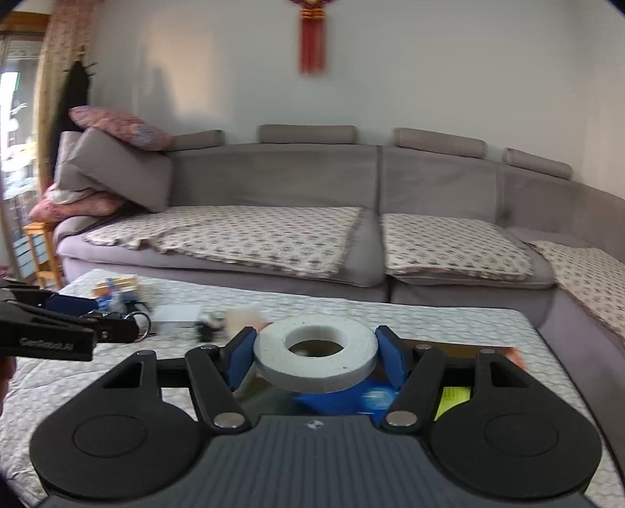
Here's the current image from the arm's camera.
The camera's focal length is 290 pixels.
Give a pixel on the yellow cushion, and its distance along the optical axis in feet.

I'd need a view that shows the yellow cushion, and this one doesn't.

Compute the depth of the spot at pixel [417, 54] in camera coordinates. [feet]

about 4.2 ft

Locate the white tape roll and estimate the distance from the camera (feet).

[340, 360], 0.4 ft

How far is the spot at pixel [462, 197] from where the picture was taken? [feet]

about 4.8 ft

